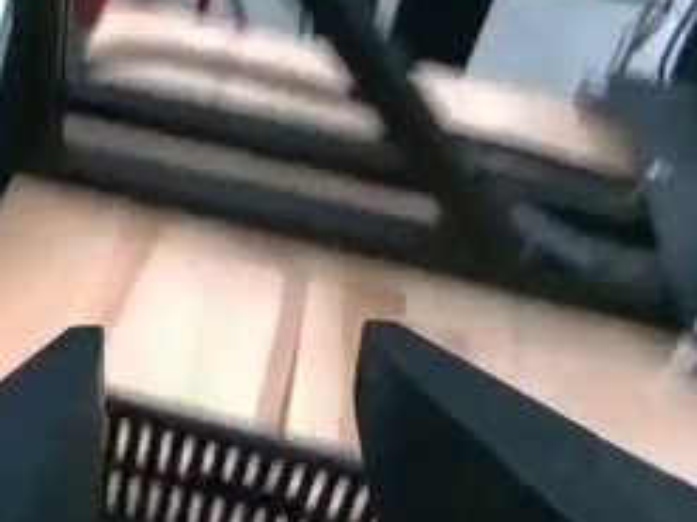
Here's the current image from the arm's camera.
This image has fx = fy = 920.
[request] What's the distance from my viewpoint to the point at (303, 317) (mm)? Just the number.
[reply] 403
[request] Is the point at (249, 495) more in the foreground than the point at (670, 153)?
[reply] yes
[request] What's the additional depth of the point at (229, 382) compared with the point at (145, 435) (mm)? Just the number.
[reply] 48
[request] What's the depth of the point at (255, 430) in this frame (mm)? Just the number.
[reply] 318
[request] how far away is the point at (153, 483) from the camera in this shot
Report lengths in mm. Just the number.
[reply] 322
